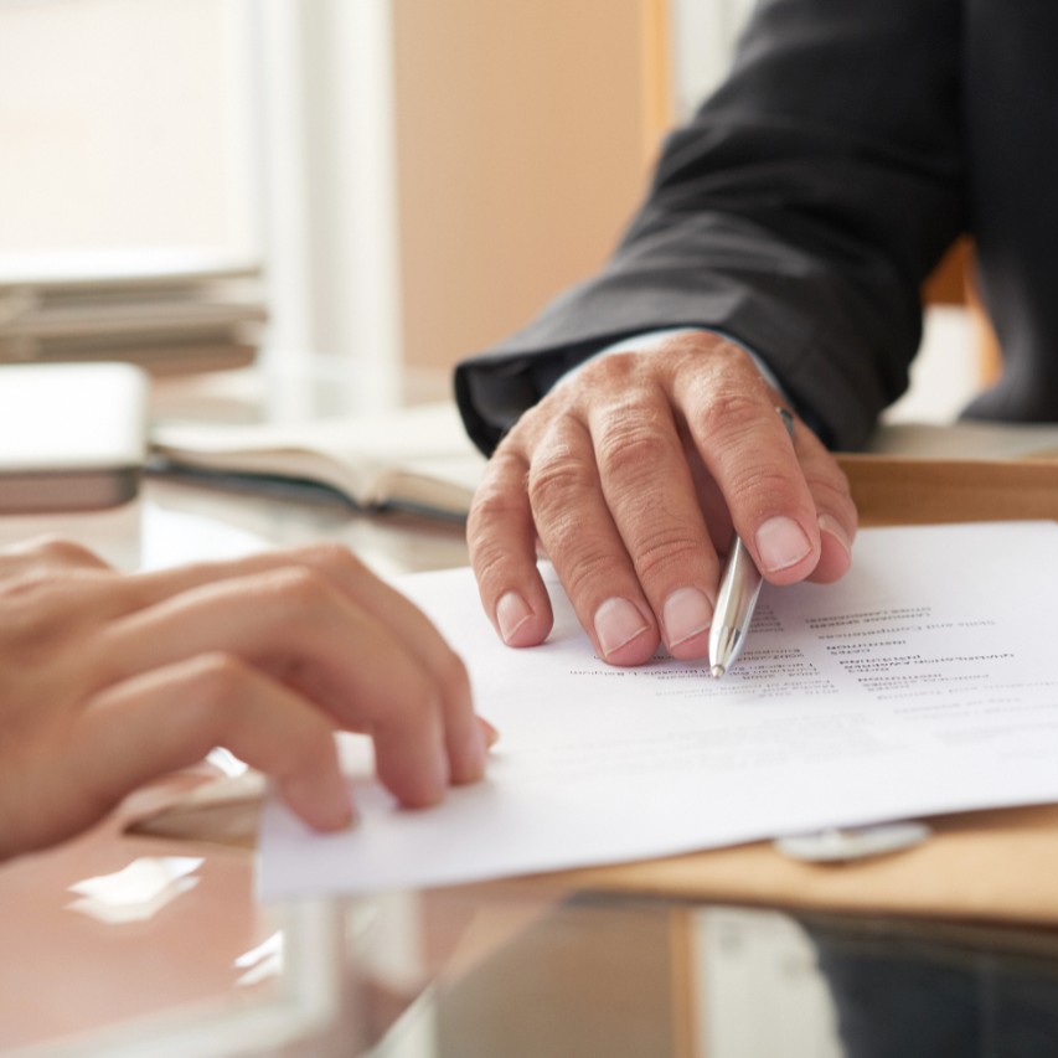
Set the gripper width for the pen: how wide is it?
Looks like 10 millimeters.
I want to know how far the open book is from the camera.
It's 824 millimeters away.
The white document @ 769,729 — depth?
Estimated at 536 millimeters.
